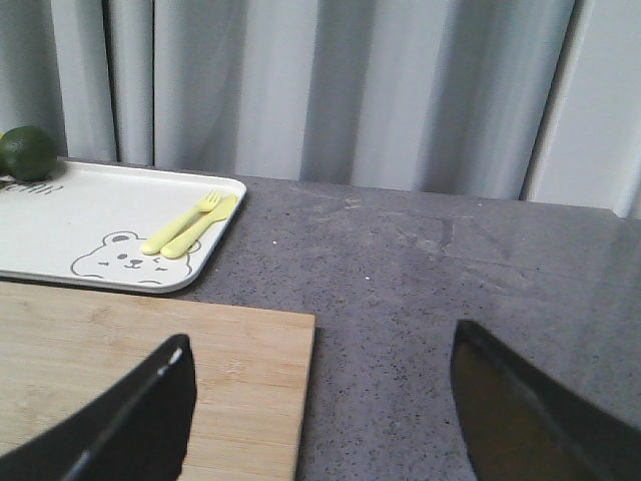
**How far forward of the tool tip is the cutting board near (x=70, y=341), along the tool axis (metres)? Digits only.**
0.218

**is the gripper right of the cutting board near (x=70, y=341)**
Yes.

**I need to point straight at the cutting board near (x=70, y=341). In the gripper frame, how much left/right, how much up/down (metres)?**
0.189 left and 0.137 down

